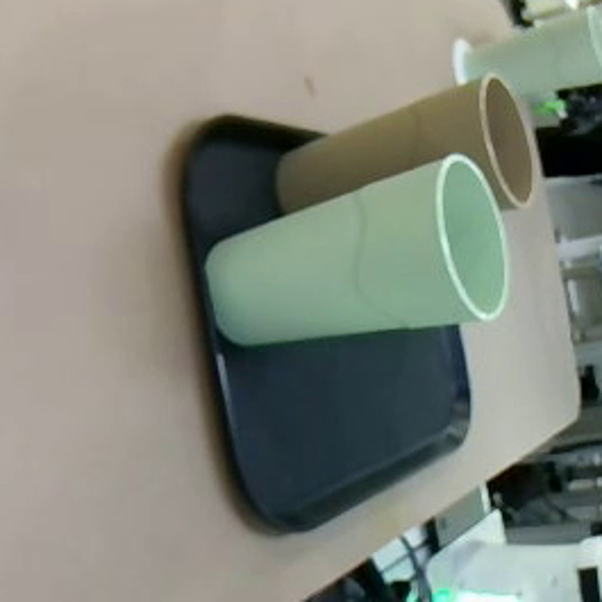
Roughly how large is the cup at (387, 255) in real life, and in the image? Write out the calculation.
True size ≈ 16.8 cm
Endpoints: (212, 295), (502, 230)
Size in the image = √((502 - 212)² + (295 - 230)²) = 297 px
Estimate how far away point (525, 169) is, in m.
0.533
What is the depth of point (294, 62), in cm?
57.8
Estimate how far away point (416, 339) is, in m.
0.696
